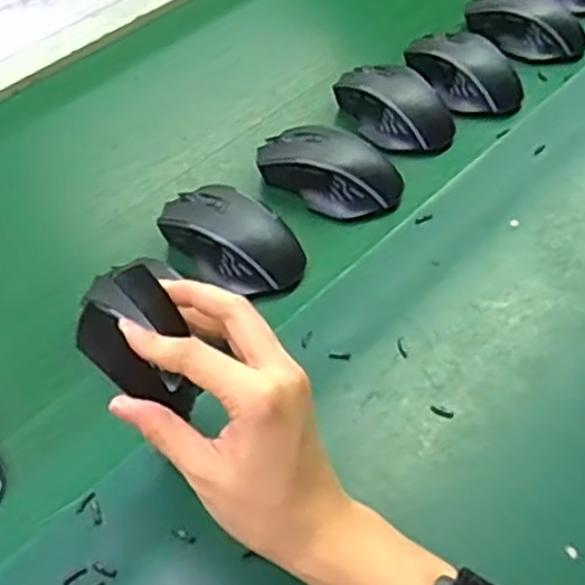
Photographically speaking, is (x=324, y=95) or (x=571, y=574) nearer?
(x=571, y=574)

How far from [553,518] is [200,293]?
0.733ft

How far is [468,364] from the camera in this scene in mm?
495

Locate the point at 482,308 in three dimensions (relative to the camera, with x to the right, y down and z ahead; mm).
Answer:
(125, 10, 530)

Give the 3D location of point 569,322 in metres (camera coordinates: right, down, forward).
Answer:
(0.176, 0.018, 0.516)

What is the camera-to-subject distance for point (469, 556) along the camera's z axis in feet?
1.38

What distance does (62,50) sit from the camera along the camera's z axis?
75.9 cm

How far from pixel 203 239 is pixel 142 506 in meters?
0.19

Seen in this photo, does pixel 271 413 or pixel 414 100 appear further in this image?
pixel 414 100

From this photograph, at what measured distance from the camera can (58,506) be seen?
0.44m

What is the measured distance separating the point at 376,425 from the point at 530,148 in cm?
29.1

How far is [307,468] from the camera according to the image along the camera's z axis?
35.4 centimetres

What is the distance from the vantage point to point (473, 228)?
1.886ft

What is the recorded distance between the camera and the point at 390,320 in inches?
20.26

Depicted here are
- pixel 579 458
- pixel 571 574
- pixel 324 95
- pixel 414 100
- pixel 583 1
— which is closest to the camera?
pixel 571 574

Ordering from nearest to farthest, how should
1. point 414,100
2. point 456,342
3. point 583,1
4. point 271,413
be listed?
1. point 271,413
2. point 456,342
3. point 414,100
4. point 583,1

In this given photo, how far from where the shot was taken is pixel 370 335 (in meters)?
0.51

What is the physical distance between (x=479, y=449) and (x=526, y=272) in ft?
0.48

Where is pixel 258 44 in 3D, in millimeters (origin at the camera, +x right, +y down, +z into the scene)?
(-33, -246, 757)

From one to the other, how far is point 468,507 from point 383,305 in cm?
14.1

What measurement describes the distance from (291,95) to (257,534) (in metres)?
0.46

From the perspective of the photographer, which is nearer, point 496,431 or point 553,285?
point 496,431

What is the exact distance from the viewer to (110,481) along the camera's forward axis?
44.7 centimetres
